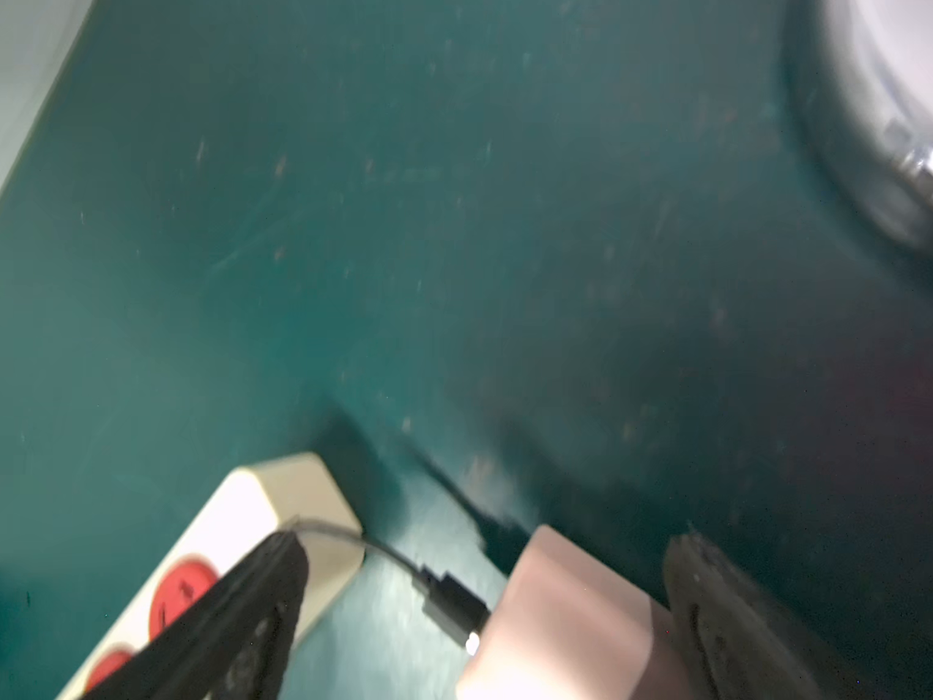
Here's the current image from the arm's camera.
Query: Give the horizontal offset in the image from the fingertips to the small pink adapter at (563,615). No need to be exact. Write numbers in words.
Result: right eighteen millimetres
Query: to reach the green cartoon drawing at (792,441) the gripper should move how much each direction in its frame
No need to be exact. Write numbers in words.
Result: not visible
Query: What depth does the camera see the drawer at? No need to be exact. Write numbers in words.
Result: not in this picture
